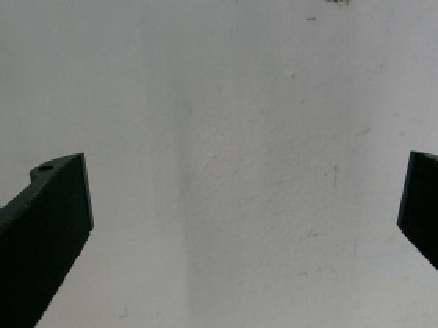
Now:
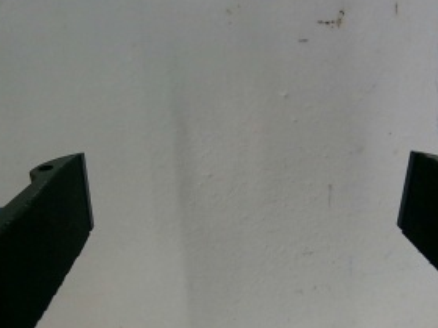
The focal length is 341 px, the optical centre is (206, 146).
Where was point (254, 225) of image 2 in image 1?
[259, 207]
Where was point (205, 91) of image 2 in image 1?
[211, 70]
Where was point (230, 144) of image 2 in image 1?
[236, 124]
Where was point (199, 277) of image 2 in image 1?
[204, 258]
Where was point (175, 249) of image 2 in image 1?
[180, 230]
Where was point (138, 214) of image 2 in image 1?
[143, 195]
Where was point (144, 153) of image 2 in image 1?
[150, 133]
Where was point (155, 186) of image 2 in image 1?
[160, 166]
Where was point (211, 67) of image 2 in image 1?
[218, 46]
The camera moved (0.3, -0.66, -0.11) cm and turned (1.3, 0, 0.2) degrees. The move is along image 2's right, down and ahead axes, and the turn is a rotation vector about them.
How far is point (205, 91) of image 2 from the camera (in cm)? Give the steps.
Same point in image 1: (211, 70)
Lens distortion: small
Corrected for the turn = (211, 70) rotated by (-1.3, 0, -0.2) degrees = (211, 78)
Parallax in y = 78 − 91 = -13 px
Pixels from centre = 78 − 146 = -68 px
Depth = (focal length × move down − pixels from centre × move ahead) ÷ parallax = (341 × (-0.66) − (-68) × (-0.11)) ÷ (-13) = (-225.06 − 7.48) ÷ (-13) = -232.54 ÷ (-13) = 17.9 cm
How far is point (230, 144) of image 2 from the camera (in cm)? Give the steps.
Same point in image 1: (236, 124)
Lens distortion: small
Corrected for the turn = (236, 124) rotated by (-1.3, 0, -0.2) degrees = (236, 132)
Parallax in y = 132 − 144 = -12 px
Pixels from centre = 132 − 146 = -14 px
Depth = (focal length × move down − pixels from centre × move ahead) ÷ parallax = (341 × (-0.66) − (-14) × (-0.11)) ÷ (-12) = (-225.06 − 1.54) ÷ (-12) = -226.6 ÷ (-12) = 18.9 cm
